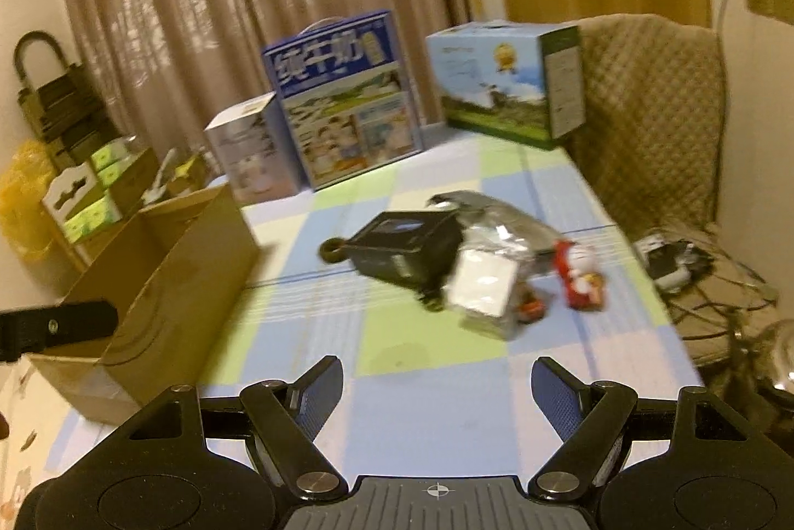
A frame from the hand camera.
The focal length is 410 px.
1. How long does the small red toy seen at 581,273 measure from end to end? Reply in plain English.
The estimated length of the small red toy seen at 581,273 is 7.8 centimeters.
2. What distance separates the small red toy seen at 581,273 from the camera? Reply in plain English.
The small red toy seen at 581,273 is at a depth of 38.5 centimeters.
